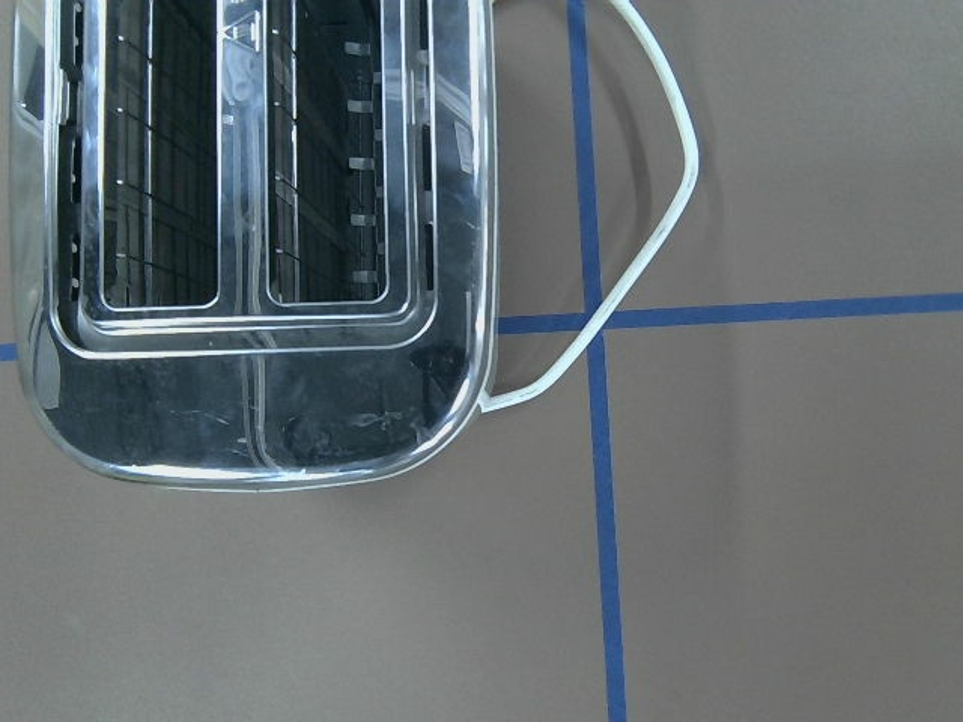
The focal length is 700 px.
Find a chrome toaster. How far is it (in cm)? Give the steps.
Position in the image: (258, 226)
Endpoints: (12, 245), (495, 245)
Size in the image = 495 - 12 = 483 px
Actual size ~ 15.2 cm
Distance = focal length * actual size / size in the image = 700 * 15.2 / 483 = 22.0 cm
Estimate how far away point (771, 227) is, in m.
0.391
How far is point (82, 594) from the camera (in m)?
0.394
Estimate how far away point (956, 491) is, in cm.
37.9
